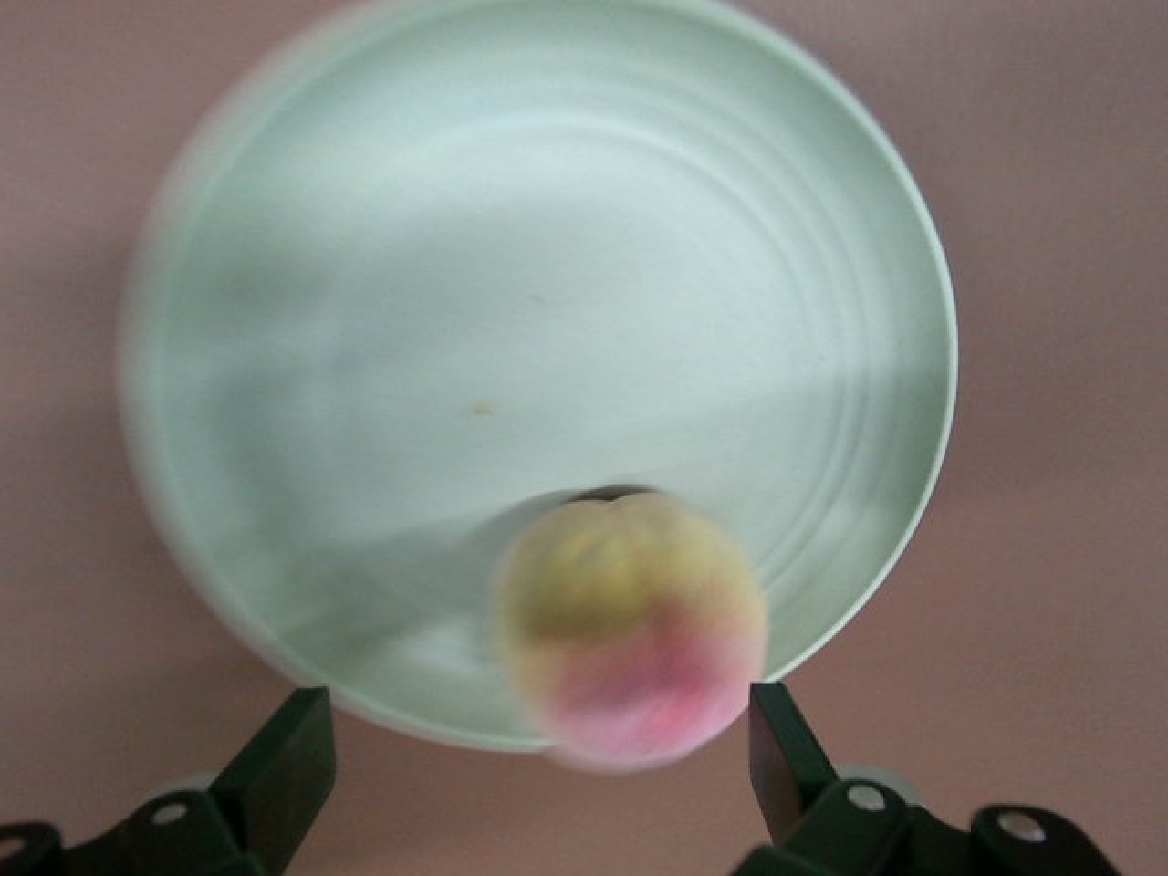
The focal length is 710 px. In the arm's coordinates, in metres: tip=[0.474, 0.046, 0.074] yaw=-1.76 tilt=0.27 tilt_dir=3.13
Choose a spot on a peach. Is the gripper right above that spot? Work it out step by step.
Peach: at (628, 630)
Where the gripper would land: (541, 626)
Offset right in the picture ≈ 0.023 m
Offset up in the picture ≈ 0.001 m
Picture right, in the arm's axes = (cos(yaw), sin(yaw)) = (cos(-1.76), sin(-1.76)) = (-0.188, -0.982)
Picture up, in the arm's axes = (-sin(yaw), cos(yaw)) = (0.982, -0.188)
Move = offset right · picture right + offset up · picture up = 0.023 · (-0.188, -0.982) + 0.001 · (0.982, -0.188) = (-0.003, -0.023) m
Target = tip + move = (0.474, 0.046) + (-0.003, -0.023) = (0.471, 0.023) m
Length of the move = √((-0.003)² + (-0.023)²) = 0.023 m
Lined up (within 0.02 m)? 0.023 ≥ 0.02, so no
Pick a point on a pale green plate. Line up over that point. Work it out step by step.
Pale green plate: at (457, 276)
Where the gripper would land: (541, 626)
Offset right in the picture ≈ -0.020 m
Offset up in the picture ≈ 0.086 m
Picture right, in the arm's axes = (cos(yaw), sin(yaw)) = (cos(-1.76), sin(-1.76)) = (-0.188, -0.982)
Picture up, in the arm's axes = (-sin(yaw), cos(yaw)) = (0.982, -0.188)
Move = offset right · picture right + offset up · picture up = -0.020 · (-0.188, -0.982) + 0.086 · (0.982, -0.188) = (0.088, 0.003) m
Target = tip + move = (0.474, 0.046) + (0.088, 0.003) = (0.562, 0.049) m
Length of the move = √(0.088² + 0.003²) = 0.088 m
Lined up before the move (within 0.02 m)? 0.088 ≥ 0.02, so no
